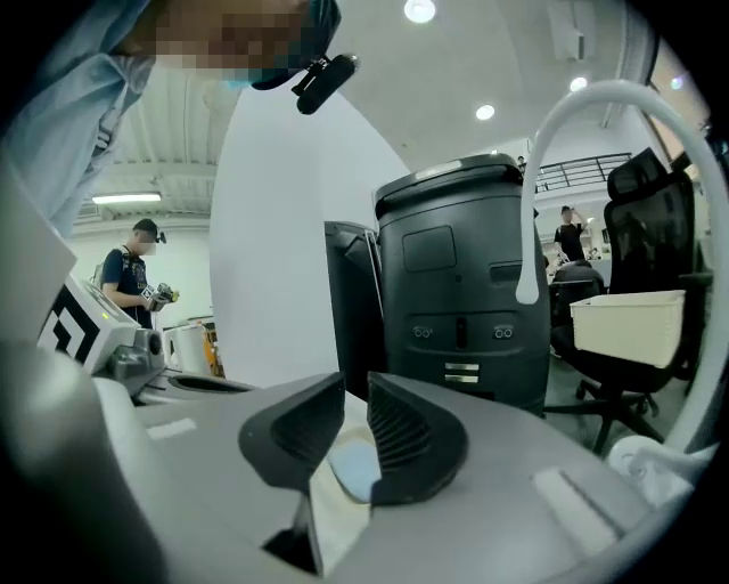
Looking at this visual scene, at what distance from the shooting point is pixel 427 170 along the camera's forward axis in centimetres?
38.3

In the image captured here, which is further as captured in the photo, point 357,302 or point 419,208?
point 357,302

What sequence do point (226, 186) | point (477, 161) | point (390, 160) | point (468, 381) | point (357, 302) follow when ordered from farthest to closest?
point (390, 160) → point (357, 302) → point (468, 381) → point (477, 161) → point (226, 186)

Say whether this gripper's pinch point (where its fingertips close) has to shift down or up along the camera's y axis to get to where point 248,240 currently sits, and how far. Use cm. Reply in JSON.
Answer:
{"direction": "up", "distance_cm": 13.6}

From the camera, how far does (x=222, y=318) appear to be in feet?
0.740

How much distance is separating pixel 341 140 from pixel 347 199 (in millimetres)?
729

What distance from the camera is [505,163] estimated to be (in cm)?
29.0

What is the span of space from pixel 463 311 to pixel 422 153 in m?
5.222

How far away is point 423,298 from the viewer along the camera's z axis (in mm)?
477

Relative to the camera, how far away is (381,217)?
578 mm

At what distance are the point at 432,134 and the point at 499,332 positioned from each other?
16.261 ft

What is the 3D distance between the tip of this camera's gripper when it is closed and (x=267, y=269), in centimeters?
25.1

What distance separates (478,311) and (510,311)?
0.082 meters

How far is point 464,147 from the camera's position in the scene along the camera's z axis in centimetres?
332.2

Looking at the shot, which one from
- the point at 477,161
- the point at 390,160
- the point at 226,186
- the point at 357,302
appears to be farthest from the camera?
the point at 390,160

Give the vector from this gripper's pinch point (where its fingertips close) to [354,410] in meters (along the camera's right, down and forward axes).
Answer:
(-0.007, 0.143, 0.139)

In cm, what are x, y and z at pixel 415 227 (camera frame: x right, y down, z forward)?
(15.2, -18.1, 47.8)

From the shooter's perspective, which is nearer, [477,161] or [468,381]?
[477,161]

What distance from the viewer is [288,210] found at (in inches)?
12.02

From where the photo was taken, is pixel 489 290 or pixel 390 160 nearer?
pixel 489 290

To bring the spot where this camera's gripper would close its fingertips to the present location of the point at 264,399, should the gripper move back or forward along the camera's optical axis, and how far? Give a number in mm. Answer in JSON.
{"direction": "back", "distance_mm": 46}

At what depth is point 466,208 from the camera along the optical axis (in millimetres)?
393

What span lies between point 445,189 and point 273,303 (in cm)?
50.0

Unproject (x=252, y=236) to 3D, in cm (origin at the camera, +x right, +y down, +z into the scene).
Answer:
(-19.1, -9.0, 25.9)

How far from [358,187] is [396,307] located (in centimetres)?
142.5

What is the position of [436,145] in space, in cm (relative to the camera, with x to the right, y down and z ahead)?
(188.8, -370.8, 347.3)

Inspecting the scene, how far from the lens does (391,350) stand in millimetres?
565
